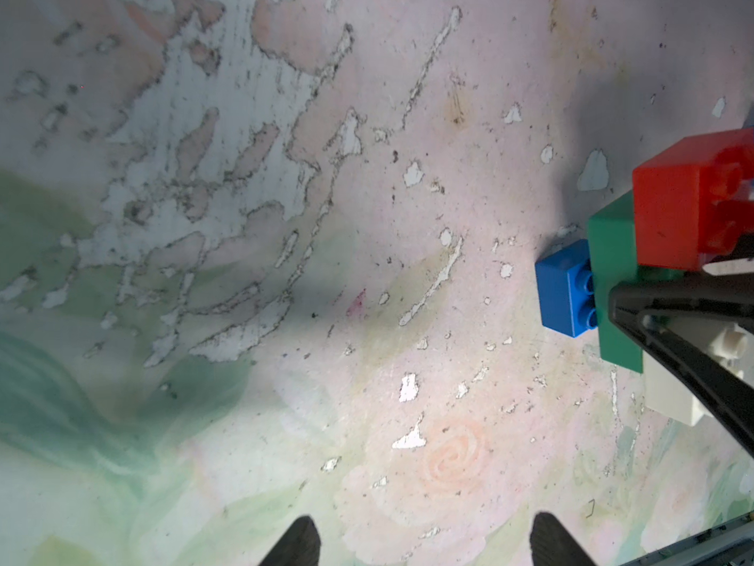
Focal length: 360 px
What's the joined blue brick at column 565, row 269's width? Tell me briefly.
I'd estimate 2.3 cm.
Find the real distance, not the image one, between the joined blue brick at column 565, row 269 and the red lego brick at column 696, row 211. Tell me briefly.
~5.2 cm
